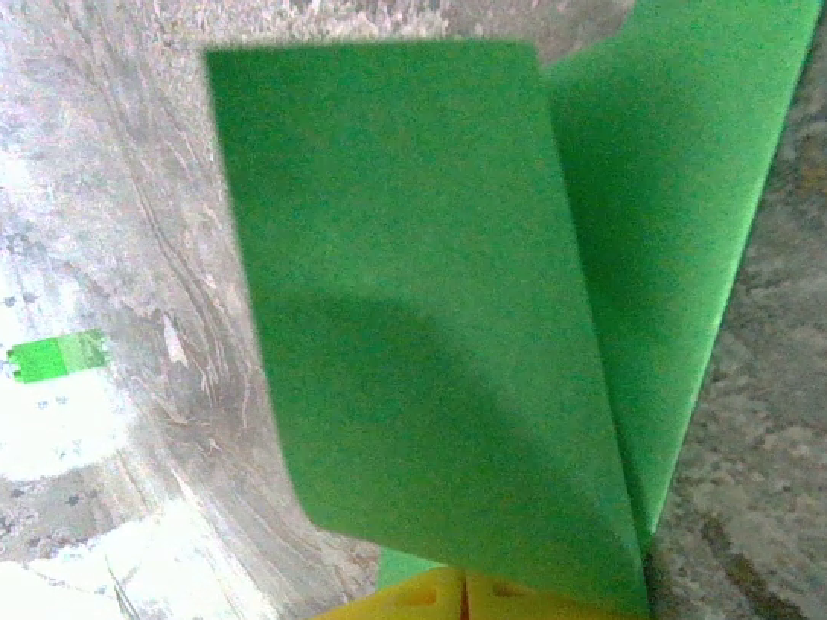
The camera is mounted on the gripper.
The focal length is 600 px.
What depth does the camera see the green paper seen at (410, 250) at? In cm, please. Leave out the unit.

5.7

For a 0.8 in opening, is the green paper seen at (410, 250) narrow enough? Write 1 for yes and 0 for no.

0

